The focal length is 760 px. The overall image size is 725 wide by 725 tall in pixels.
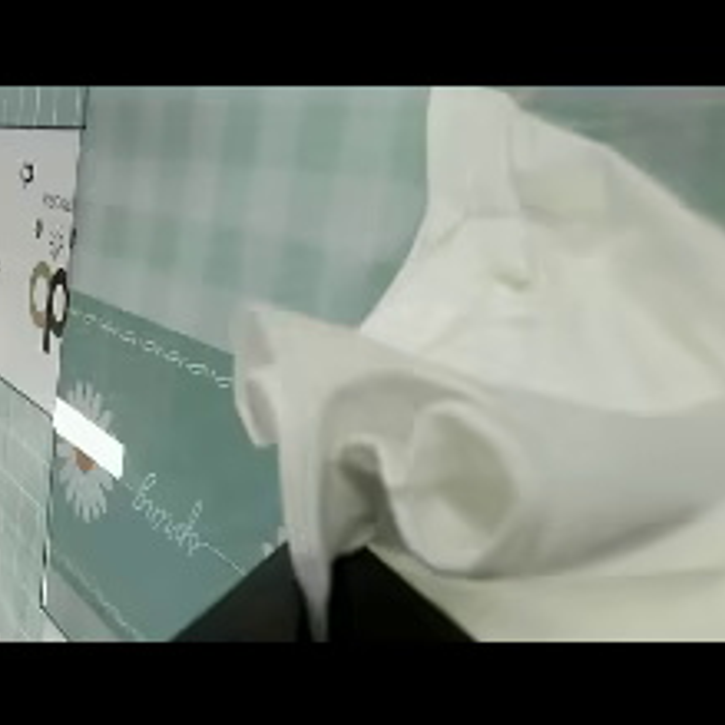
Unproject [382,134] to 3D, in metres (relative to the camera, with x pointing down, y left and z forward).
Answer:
(-0.116, -0.010, 0.394)

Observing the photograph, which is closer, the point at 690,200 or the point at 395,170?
the point at 690,200

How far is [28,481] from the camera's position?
0.773 metres

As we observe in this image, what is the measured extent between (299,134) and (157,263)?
0.596 feet

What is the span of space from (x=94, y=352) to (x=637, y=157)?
49.6 cm

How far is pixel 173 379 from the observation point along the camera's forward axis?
1.814 ft

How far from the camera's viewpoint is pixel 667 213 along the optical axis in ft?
0.936

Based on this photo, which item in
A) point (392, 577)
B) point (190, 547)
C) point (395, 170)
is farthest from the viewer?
point (190, 547)

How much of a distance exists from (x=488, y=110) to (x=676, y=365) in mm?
142

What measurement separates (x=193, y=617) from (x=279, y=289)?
0.249 meters

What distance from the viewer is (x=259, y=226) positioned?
473 mm

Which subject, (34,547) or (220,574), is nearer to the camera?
(220,574)

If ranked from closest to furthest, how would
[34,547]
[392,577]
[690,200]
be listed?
[392,577]
[690,200]
[34,547]

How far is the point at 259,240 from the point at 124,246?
18.8cm

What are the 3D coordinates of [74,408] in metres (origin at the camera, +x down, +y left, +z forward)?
(0.043, 0.266, 0.685)

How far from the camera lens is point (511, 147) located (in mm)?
331

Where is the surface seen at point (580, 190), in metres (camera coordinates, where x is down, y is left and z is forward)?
(-0.067, -0.085, 0.308)

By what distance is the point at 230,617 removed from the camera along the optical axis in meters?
0.135

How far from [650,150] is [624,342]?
0.237 ft

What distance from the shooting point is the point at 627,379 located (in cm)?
27.6

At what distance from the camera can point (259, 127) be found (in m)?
0.473

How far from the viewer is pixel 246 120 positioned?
1.582 feet

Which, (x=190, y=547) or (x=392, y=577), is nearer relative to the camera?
(x=392, y=577)
